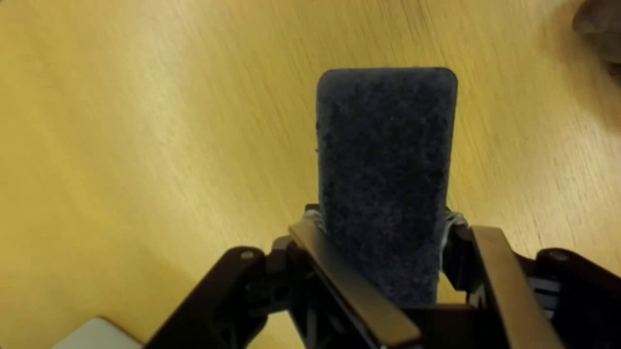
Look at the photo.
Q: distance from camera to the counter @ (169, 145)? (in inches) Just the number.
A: 13.0
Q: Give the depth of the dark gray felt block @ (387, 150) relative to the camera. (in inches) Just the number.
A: 5.5
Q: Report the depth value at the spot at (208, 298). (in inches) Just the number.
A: 3.6
